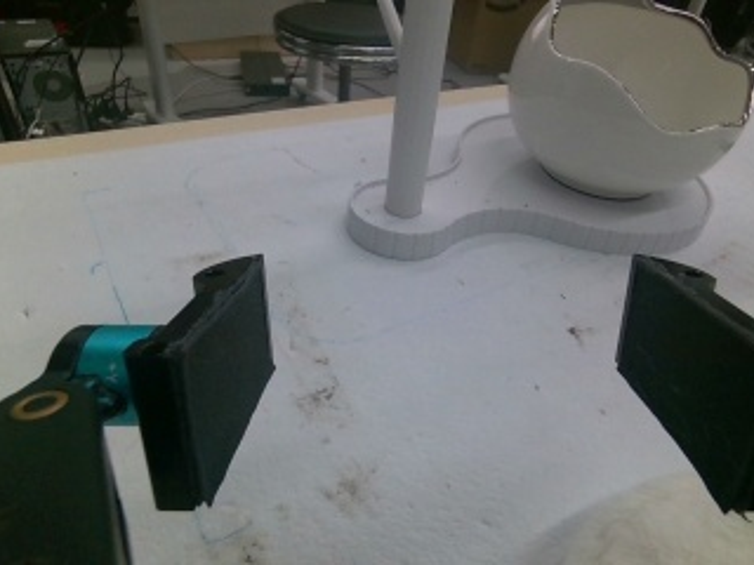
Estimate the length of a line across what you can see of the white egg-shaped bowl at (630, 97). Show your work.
Actual size ~ 13.6 cm
Edges: (510, 98), (752, 98)
Size in the image = 752 - 510 = 242 px
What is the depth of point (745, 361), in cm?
7.3
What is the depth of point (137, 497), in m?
0.156
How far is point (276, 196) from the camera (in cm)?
29.9
